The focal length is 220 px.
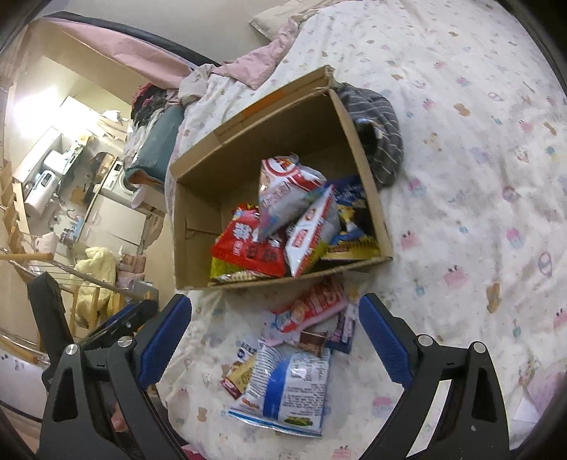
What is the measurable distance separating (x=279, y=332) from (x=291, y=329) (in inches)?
0.68

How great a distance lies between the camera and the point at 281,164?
9.43 inches

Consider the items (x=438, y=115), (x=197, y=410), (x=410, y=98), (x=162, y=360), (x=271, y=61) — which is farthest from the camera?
(x=271, y=61)

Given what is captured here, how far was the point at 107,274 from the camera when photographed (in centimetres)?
168.1

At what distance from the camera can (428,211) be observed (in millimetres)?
201

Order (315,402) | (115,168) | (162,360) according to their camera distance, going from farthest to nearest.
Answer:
(115,168) → (315,402) → (162,360)

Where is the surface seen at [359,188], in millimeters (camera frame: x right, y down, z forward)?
(101, -56, 243)

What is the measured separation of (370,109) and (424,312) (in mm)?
261

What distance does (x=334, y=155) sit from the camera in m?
0.288

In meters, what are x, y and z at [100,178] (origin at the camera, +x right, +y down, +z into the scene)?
(-2.275, -0.740, 2.101)

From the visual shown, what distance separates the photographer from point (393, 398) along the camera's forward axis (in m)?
0.144

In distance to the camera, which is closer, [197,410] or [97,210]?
[197,410]

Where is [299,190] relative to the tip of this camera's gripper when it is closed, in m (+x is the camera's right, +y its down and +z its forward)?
(0.025, -0.084, 0.094)

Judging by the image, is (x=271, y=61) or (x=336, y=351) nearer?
(x=336, y=351)

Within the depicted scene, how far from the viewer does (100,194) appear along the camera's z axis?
2.042m

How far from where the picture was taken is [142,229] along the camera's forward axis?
2.445 meters

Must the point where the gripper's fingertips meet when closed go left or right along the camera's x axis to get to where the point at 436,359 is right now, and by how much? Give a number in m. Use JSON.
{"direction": "right", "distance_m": 0.057}

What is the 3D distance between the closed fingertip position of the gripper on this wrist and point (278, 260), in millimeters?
137

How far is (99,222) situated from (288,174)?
269.3 centimetres

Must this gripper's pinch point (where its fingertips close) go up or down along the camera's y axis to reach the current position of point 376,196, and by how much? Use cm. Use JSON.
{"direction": "up", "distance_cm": 7.6}

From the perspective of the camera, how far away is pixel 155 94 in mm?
778

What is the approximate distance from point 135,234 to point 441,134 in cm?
289.2

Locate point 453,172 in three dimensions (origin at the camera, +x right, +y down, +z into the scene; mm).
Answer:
(210, -75, 185)

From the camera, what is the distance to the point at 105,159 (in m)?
2.181

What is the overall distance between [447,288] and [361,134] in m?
0.212

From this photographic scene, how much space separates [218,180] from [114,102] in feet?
11.248

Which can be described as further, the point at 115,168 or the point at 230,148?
the point at 115,168
